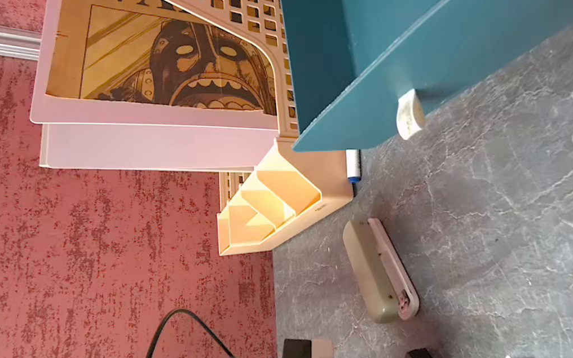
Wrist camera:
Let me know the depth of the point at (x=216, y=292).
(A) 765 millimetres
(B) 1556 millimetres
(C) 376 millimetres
(A)
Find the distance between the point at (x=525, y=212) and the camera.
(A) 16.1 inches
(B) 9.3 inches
(B)
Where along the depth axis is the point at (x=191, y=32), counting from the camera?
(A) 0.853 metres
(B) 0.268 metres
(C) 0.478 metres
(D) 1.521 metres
(C)
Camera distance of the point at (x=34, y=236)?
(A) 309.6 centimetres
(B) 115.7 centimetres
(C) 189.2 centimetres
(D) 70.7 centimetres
(D)
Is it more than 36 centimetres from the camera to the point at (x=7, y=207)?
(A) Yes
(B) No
(A)
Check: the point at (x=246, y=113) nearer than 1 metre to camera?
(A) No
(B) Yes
(B)
